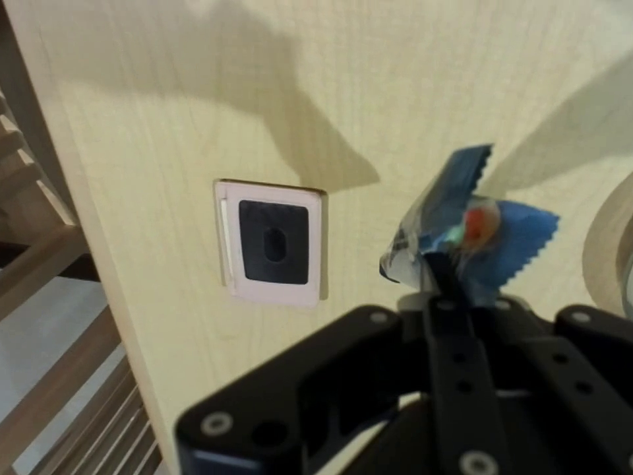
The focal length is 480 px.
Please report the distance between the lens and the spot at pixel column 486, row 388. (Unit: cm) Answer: 8.6 cm
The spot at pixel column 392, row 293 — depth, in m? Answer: 0.396 m
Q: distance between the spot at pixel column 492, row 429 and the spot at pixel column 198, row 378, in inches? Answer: 19.3 in
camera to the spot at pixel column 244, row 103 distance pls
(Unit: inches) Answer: 12.5 in
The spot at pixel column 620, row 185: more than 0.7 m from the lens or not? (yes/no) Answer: no
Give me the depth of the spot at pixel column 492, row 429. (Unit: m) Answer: 0.074 m
